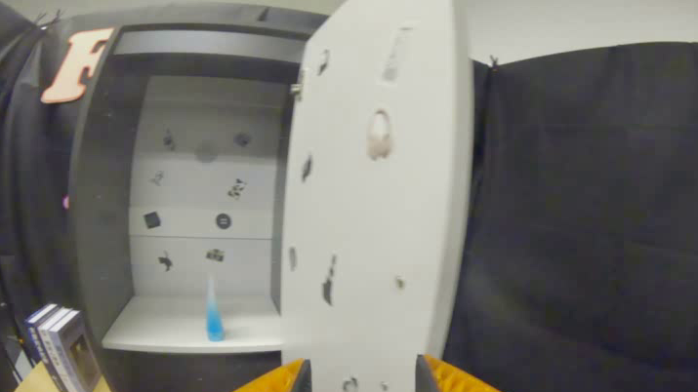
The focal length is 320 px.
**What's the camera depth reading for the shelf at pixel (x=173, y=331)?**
about 48.2 centimeters

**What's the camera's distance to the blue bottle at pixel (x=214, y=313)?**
about 49.1 centimeters

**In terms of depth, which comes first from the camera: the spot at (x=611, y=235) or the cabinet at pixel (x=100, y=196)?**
the cabinet at pixel (x=100, y=196)

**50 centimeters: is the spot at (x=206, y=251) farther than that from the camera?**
yes

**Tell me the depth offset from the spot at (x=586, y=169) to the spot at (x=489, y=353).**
about 21.1 centimeters

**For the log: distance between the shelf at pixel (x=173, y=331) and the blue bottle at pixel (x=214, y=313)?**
about 10.5 centimeters

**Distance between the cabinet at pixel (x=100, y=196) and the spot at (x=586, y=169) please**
about 112.1 centimeters

